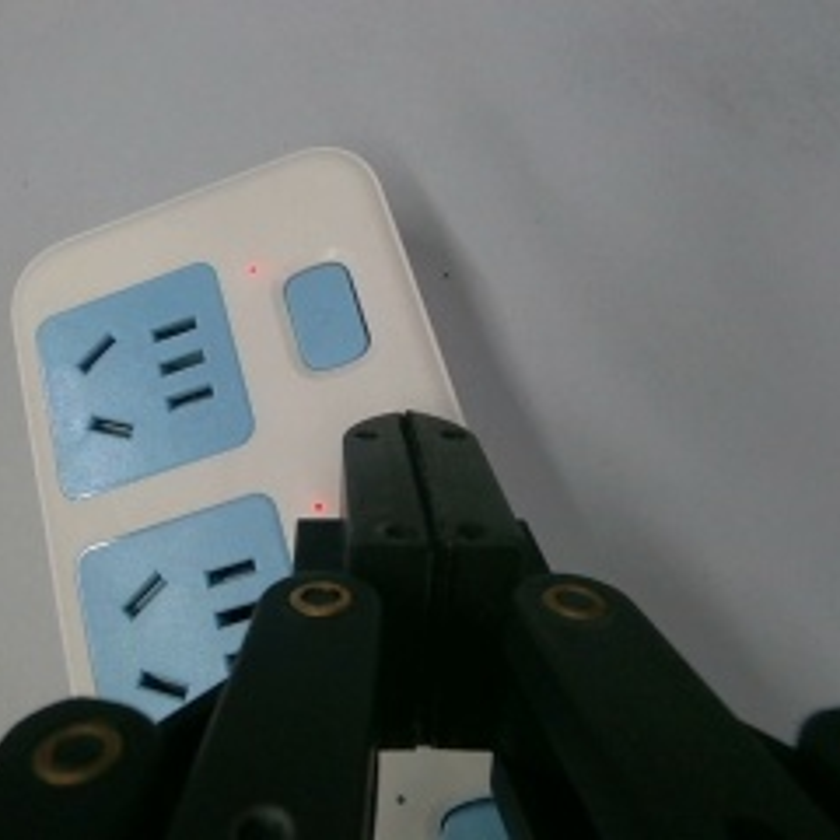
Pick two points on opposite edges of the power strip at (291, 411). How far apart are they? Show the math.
True span ≈ 6.9 cm
Edge pixels: (42, 503), (439, 357)
Span in the image = sqrt((439 - 42)^2 + (503 - 357)^2) = 423 px
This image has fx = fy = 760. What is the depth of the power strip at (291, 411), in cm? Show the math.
Distance = focal length * true span / span in the image = 760 * 6.9 / 423 = 12.4 cm
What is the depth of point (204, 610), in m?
0.115
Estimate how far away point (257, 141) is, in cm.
17.0
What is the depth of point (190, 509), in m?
0.119
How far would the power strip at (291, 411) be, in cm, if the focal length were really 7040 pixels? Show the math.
Distance = focal length * true span / span in the image = 7040 * 6.9 / 423 = 114.8 cm
